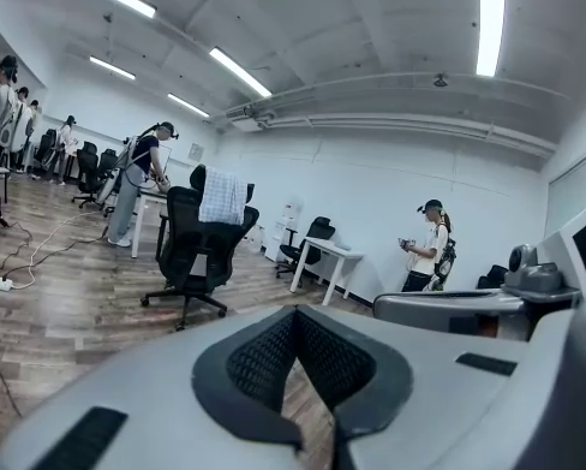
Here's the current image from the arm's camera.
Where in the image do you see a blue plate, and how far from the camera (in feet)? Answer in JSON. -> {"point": null, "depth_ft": null}
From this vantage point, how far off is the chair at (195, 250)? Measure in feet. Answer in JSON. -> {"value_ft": 3.2}
